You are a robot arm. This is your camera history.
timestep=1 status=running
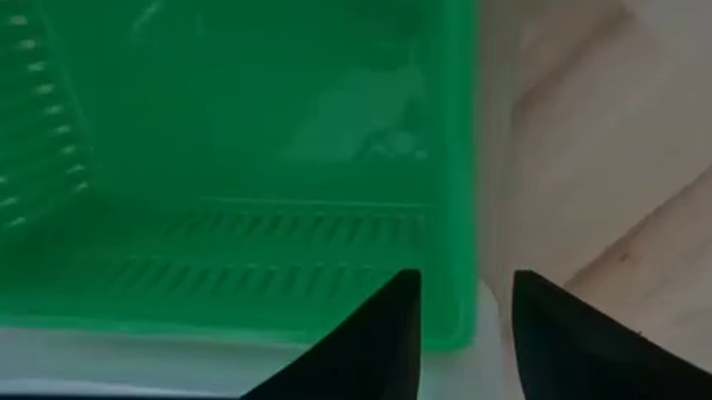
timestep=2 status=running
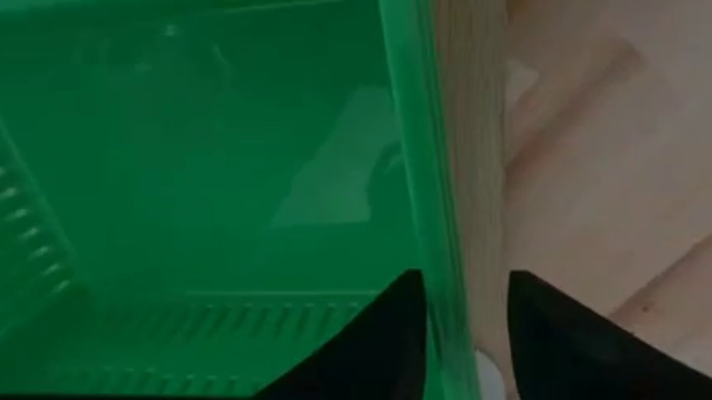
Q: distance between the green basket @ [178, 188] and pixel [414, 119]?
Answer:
0.135 meters.
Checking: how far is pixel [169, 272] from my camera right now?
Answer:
0.217 meters.
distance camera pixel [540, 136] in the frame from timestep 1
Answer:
0.219 meters.
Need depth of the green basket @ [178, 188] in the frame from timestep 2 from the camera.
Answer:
0.200 meters.
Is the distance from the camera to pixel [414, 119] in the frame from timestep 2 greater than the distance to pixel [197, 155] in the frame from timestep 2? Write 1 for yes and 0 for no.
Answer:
0
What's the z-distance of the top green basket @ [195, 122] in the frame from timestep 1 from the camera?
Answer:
0.240 meters.
